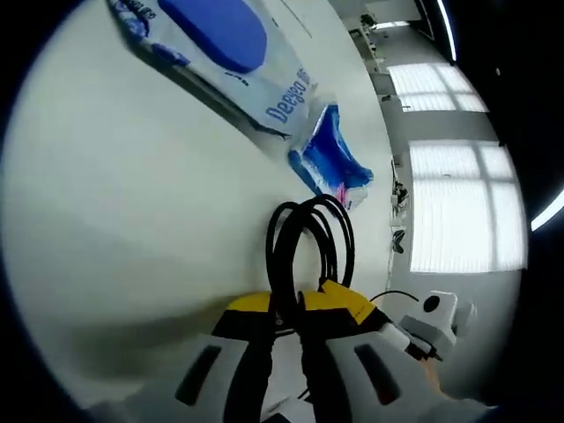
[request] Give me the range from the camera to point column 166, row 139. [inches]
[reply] Approximately 2.8 in.
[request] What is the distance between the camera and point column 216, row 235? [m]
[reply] Approximately 0.097 m.
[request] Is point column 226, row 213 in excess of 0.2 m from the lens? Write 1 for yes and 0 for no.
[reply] 0
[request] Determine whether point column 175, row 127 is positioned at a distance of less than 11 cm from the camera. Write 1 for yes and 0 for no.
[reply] 1
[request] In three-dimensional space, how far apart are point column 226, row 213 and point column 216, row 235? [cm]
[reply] Approximately 1.4 cm.
